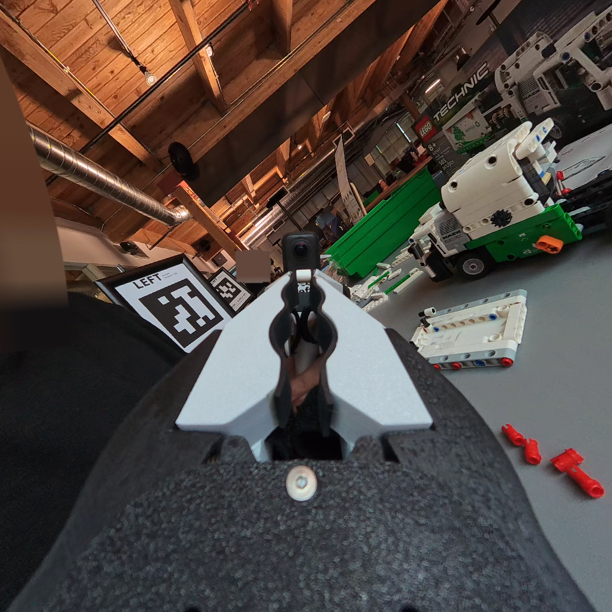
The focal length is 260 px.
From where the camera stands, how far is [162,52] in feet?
8.945

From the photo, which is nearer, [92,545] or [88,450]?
[92,545]

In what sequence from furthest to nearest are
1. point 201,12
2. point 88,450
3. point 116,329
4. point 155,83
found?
point 201,12 → point 155,83 → point 116,329 → point 88,450

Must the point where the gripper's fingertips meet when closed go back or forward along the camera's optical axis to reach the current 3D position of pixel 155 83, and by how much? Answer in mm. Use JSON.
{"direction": "forward", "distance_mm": 2298}

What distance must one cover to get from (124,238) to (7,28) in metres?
2.569

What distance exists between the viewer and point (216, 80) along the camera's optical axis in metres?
3.154

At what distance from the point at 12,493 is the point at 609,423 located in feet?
1.029

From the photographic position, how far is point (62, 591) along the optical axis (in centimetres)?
3.8

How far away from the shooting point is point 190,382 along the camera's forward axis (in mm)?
75

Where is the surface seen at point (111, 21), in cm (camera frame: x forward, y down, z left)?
(215.0, -237.9, 162.9)

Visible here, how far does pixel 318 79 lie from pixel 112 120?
10.057 ft

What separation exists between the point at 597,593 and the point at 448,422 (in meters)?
0.081

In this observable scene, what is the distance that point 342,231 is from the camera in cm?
159.4

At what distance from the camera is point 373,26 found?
3.980 metres

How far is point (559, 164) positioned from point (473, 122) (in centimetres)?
18.4

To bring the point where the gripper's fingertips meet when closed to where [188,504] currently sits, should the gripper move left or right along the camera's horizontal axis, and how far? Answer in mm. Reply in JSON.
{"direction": "left", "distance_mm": 21}

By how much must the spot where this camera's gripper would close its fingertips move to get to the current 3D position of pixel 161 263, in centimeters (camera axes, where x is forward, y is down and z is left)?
(51.6, -9.5, 37.6)

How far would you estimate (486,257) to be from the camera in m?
0.248

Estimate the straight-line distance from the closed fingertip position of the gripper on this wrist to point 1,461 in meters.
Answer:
0.223

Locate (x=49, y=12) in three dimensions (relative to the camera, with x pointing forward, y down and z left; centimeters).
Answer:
(193.3, -220.9, 192.8)

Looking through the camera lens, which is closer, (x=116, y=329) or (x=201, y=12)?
(x=116, y=329)

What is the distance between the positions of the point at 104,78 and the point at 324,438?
12.665 feet

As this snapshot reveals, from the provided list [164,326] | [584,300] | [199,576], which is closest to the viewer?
[199,576]

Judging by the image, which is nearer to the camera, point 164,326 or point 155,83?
point 164,326

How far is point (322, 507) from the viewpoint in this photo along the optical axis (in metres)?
0.046

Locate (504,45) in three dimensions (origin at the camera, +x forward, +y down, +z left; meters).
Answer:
(0.351, -0.356, -0.272)

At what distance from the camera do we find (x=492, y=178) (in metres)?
0.197
